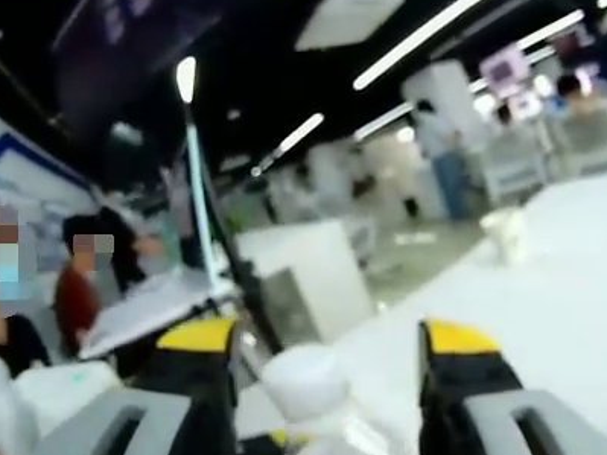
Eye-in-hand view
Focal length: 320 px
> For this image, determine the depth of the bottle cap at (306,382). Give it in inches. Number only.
4.4
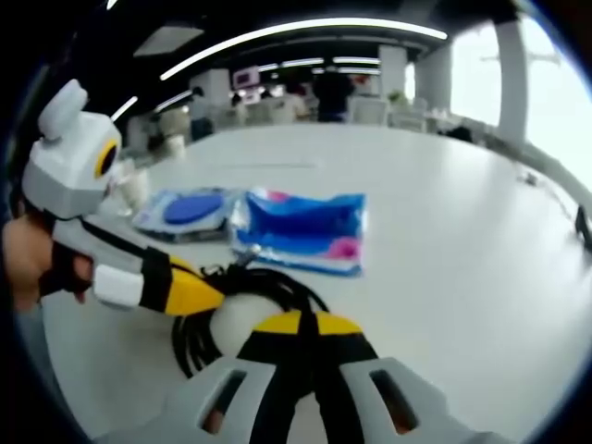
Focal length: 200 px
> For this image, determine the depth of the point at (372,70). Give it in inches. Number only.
147.1
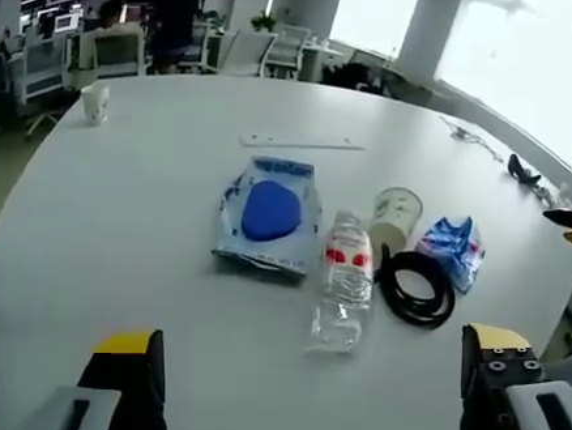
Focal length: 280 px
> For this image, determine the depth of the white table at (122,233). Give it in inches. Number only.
11.5
